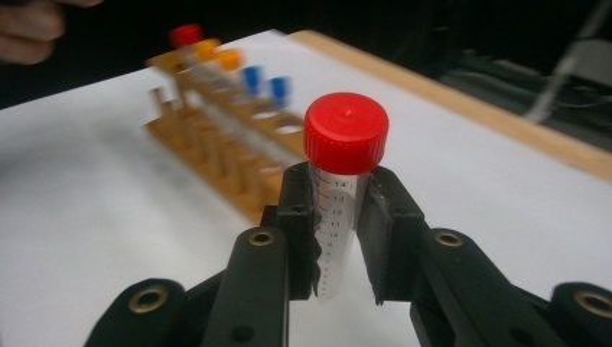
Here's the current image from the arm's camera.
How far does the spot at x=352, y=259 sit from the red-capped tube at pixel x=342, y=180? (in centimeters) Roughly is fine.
about 21cm

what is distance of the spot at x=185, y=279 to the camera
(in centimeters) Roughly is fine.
about 25cm

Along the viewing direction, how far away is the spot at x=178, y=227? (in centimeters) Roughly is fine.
about 28cm

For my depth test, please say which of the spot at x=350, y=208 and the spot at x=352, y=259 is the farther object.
the spot at x=352, y=259

